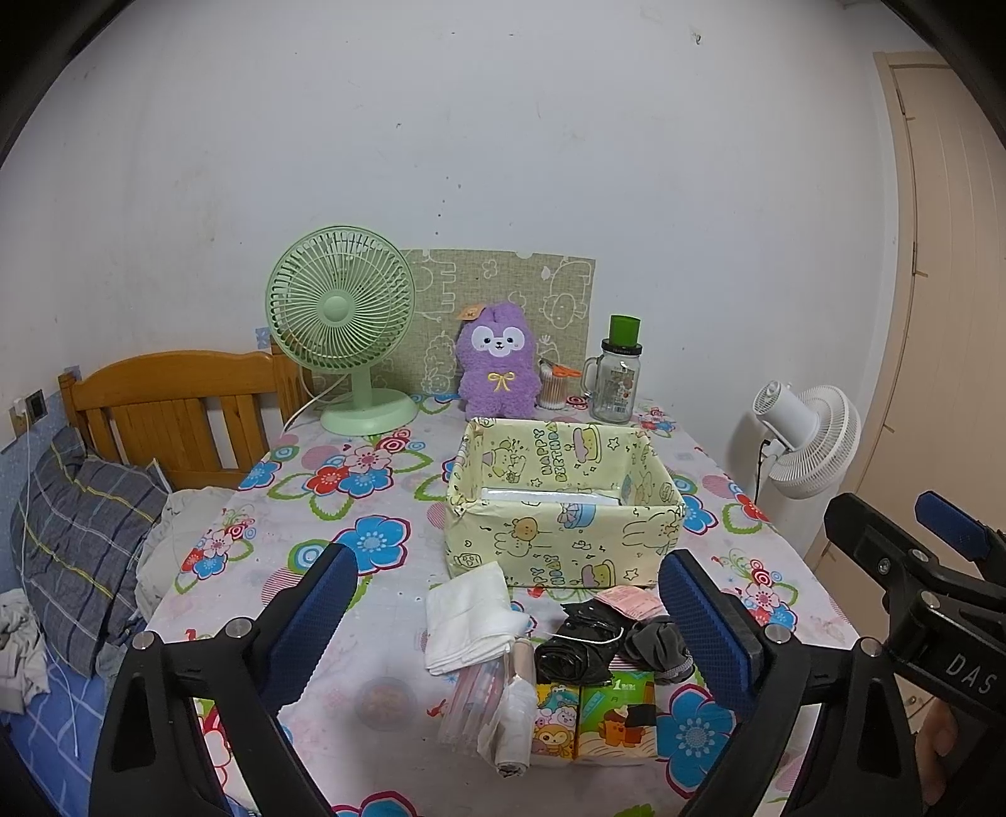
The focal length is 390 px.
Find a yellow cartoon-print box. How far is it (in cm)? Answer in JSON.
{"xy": [542, 543], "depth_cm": 30.0}
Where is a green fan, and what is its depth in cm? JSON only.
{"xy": [340, 293], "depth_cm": 44.7}
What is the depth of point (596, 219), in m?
0.640
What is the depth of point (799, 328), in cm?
77.3
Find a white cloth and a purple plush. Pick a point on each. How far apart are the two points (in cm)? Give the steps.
White cloth: at (473, 622), depth ~ 25.1 cm
Purple plush: at (501, 384), depth ~ 62.9 cm
Gap across the image ~ 21.9 cm
Depth gap = 62.9 - 25.1 = 37.8 cm
Straight-line distance = sqrt(gap across the image**2 + depth gap**2) = sqrt(21.9**2 + 37.8**2) = 43.7 cm
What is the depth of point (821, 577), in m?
1.012
